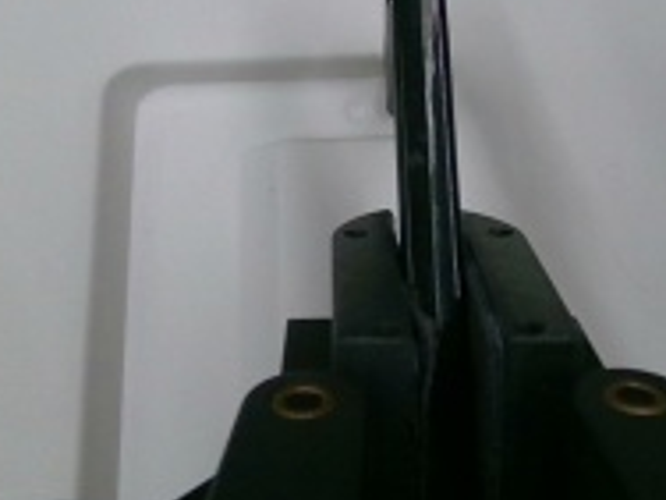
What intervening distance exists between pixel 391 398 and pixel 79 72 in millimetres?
107

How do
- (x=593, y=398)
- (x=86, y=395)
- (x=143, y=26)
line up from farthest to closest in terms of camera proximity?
(x=143, y=26), (x=86, y=395), (x=593, y=398)

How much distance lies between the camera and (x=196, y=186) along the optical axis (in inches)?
5.87

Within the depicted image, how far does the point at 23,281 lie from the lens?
13.7cm

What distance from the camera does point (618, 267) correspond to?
12.9 cm

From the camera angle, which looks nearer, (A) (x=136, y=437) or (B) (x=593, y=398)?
(B) (x=593, y=398)

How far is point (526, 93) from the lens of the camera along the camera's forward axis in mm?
143

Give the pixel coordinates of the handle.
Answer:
(423, 83)

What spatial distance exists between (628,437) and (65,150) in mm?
117

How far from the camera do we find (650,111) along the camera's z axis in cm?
13.9

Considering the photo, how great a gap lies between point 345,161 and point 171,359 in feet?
0.157

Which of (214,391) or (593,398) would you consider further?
(214,391)

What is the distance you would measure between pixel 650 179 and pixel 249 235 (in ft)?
0.239

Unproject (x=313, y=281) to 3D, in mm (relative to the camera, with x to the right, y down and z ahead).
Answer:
(-3, 6, 138)

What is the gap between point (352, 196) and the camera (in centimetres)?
14.2

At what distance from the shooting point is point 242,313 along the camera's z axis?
13.8 cm

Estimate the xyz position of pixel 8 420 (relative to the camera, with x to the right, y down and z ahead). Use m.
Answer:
(-0.053, 0.028, 0.128)

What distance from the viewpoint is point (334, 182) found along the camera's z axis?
14.4 cm
